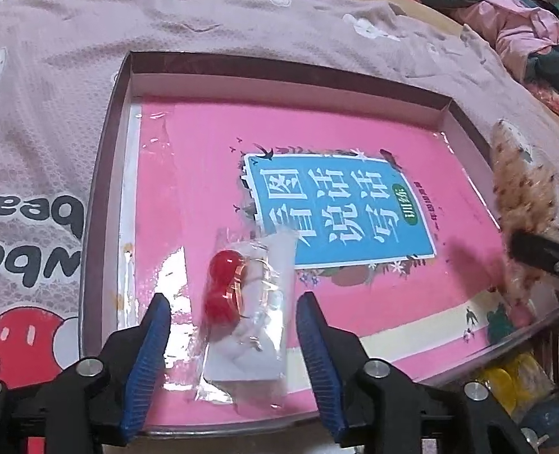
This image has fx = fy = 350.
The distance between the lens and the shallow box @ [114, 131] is 17 centimetres.
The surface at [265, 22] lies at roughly 34 centimetres from the camera.
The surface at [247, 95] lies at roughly 25 centimetres from the camera.
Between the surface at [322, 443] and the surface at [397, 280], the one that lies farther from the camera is the surface at [397, 280].
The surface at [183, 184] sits 19 centimetres from the camera.
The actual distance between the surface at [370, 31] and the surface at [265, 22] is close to 18 centimetres.
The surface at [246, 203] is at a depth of 20 centimetres.
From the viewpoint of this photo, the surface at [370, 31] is 43 centimetres away.
